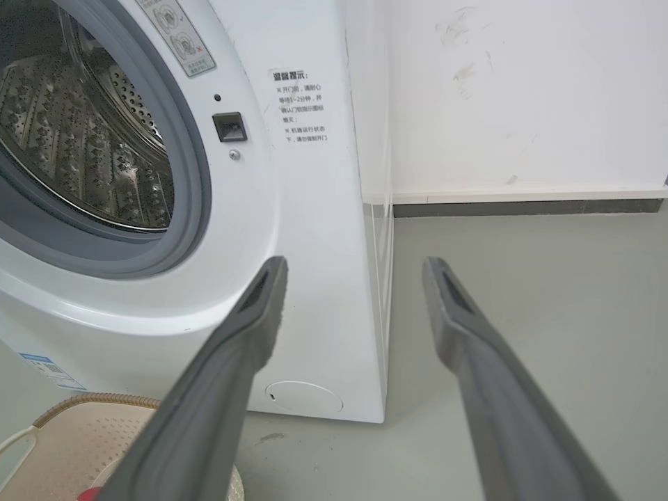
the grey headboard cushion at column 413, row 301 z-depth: Not found.
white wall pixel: column 532, row 90
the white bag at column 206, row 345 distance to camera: No white bag visible.
